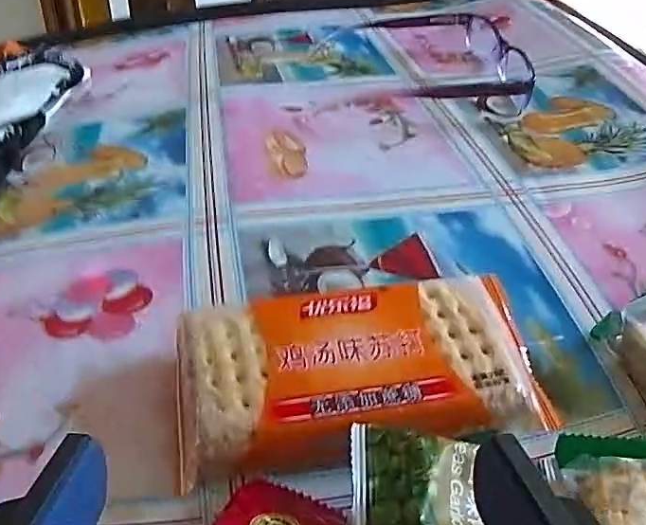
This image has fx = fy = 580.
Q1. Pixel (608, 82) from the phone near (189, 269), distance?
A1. not in frame

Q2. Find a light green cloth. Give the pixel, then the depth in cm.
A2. not in view

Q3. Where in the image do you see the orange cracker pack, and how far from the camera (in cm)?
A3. (349, 371), 17.5 centimetres

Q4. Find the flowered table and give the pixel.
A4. (342, 138)

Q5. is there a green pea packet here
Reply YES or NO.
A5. YES

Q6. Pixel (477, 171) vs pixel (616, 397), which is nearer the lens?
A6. pixel (616, 397)

